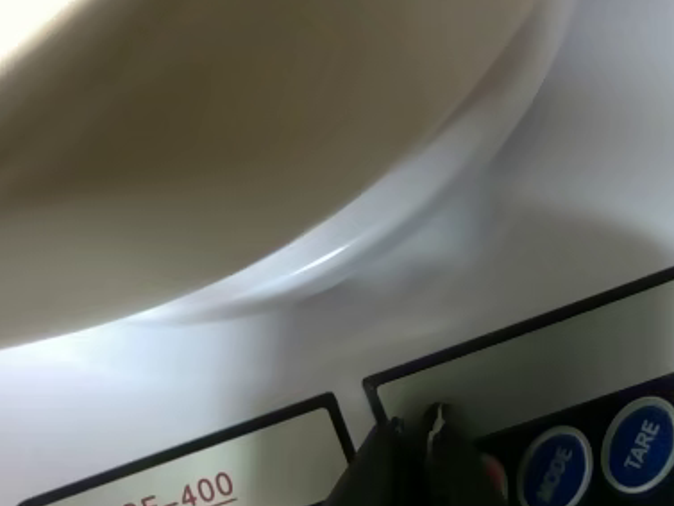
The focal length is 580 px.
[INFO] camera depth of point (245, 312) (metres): 0.104
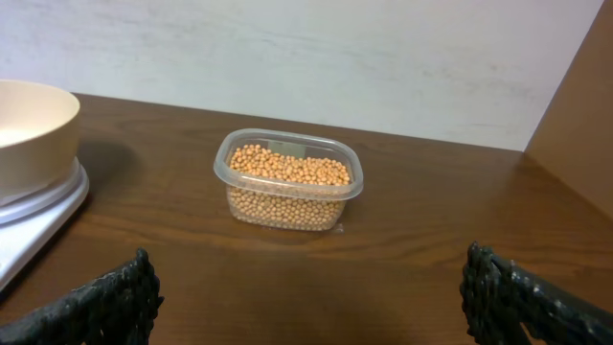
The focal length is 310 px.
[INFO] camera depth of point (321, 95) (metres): 0.592
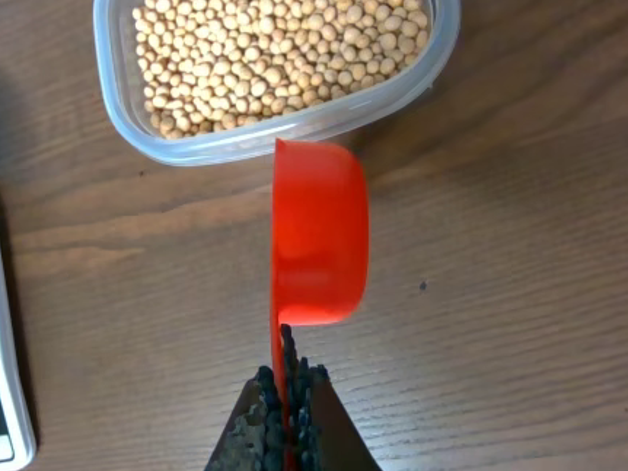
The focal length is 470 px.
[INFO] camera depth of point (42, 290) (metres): 0.295
